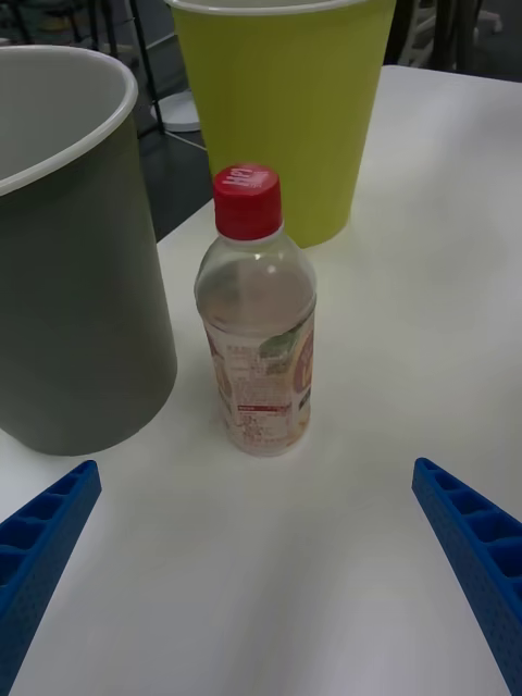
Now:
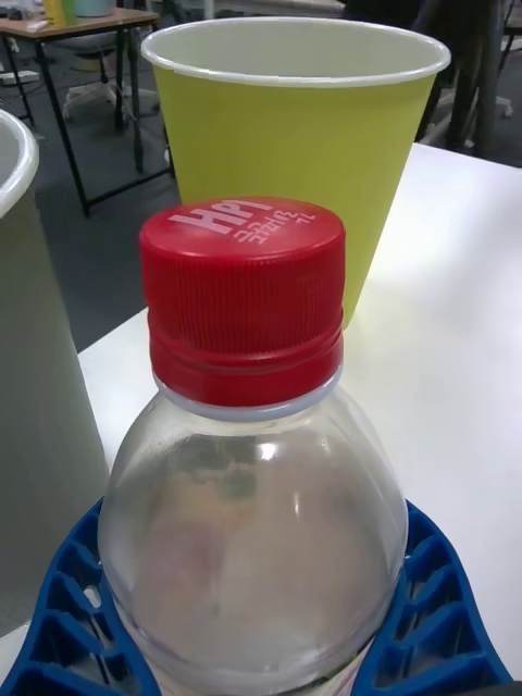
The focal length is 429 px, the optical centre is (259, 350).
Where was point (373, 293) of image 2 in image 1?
[364, 200]
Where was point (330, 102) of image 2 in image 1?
[314, 25]
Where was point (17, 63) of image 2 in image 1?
out of view
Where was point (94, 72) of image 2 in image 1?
[64, 31]
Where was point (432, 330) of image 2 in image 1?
[415, 224]
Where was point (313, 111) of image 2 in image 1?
[302, 34]
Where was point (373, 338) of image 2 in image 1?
[366, 235]
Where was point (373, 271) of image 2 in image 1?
[363, 183]
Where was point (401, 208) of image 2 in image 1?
[385, 128]
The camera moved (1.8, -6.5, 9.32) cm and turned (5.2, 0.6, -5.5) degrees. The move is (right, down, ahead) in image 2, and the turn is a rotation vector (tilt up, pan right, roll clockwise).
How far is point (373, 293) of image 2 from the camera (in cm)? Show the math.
In image 1: (364, 200)
Lens distortion: small
With the camera's turn undone = (364, 200) rotated by (-5.2, -0.6, 5.5) degrees = (368, 253)
Disparity in y = 253 - 293 = -40 px
Pixels from centre = 253 - 350 = -97 px
Depth = (focal length * move down - pixels from centre * move ahead) / disparity = (429 * (-6.5) - (-97) * 9.32) / (-40) = (-2788.5 - (-904.04)) / (-40) = -1884.46 / (-40) = 47.1 cm
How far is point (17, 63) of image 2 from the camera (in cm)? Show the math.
In image 1: out of view, so can't triangulate
Depth by eye: about 389.1 cm
